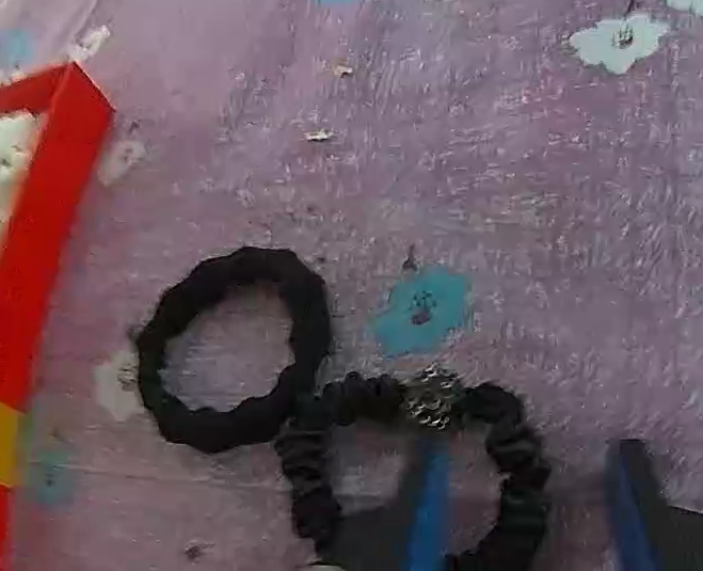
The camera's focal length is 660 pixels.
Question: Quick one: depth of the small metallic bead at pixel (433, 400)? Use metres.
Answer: around 0.137 metres

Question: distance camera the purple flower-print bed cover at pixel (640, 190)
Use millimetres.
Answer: around 144 millimetres

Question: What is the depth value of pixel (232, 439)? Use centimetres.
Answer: around 15.4 centimetres

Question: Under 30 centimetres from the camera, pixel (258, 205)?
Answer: yes

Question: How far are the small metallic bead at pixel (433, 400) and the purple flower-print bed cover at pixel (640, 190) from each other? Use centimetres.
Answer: around 7.0 centimetres

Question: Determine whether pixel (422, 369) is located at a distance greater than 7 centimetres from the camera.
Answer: yes

